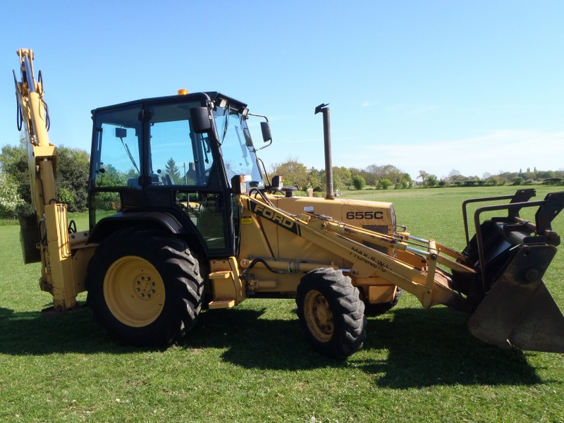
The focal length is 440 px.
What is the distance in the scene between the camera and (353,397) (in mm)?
3906

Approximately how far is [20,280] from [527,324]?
1056 cm

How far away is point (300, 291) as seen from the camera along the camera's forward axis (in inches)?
195

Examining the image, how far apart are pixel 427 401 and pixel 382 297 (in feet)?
6.10

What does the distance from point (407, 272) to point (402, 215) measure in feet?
66.8

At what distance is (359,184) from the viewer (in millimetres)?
76250

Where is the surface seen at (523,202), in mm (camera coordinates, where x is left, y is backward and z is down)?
(-2627, -4805, -96)

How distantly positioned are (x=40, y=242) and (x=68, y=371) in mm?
2273

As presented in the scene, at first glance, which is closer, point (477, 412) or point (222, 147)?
point (477, 412)

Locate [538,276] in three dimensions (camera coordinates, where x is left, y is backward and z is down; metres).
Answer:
(-2.40, -4.13, 0.60)

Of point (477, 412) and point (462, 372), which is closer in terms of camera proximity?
point (477, 412)

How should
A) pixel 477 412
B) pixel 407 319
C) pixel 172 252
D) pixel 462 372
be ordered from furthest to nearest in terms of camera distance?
pixel 407 319 → pixel 172 252 → pixel 462 372 → pixel 477 412

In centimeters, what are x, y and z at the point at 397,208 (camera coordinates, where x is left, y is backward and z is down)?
(-849, -3231, -23)

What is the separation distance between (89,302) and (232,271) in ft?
6.00

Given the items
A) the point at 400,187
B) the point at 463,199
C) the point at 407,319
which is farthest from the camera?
the point at 400,187

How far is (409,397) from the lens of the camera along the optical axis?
12.7 feet

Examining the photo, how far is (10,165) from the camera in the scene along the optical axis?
47500 millimetres

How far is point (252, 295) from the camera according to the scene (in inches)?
221

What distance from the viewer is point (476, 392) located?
392 cm

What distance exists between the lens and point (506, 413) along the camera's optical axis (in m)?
3.57

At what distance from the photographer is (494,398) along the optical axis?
3.80 m

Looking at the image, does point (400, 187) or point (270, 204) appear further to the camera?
point (400, 187)

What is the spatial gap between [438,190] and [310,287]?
206ft
